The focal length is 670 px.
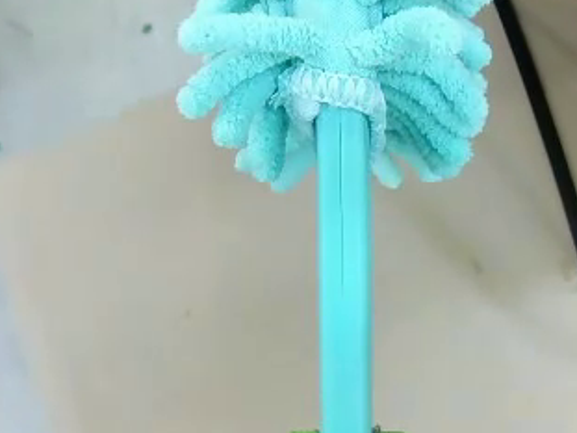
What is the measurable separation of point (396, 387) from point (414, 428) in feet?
0.100

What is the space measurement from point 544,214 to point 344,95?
33.4 cm

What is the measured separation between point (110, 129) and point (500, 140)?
0.855 feet

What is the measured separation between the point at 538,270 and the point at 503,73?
0.130 metres

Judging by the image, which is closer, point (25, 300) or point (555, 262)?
point (555, 262)

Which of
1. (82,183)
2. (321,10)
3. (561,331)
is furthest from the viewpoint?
(82,183)

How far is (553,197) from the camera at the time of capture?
41.1 centimetres

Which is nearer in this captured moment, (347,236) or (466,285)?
(347,236)

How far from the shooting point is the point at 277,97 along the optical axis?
0.409 feet

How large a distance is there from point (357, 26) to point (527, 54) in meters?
0.341

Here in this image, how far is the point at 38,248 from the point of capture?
0.458 m

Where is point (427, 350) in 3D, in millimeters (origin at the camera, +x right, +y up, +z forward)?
(89, -85, 419)

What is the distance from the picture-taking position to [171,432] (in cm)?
44.2

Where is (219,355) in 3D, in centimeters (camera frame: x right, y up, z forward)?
(-4.6, -9.1, 43.8)

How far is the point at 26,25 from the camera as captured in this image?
1469 millimetres

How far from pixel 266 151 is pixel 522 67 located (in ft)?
1.107

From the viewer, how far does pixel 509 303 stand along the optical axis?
413 millimetres

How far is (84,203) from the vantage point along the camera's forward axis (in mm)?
453

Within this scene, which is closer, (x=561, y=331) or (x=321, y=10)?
(x=321, y=10)

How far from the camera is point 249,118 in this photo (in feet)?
0.419

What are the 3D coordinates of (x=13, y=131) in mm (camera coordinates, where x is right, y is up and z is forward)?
(-633, 205, 1462)

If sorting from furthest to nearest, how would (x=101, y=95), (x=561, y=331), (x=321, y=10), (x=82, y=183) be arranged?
(x=101, y=95), (x=82, y=183), (x=561, y=331), (x=321, y=10)

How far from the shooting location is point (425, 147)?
0.133 m
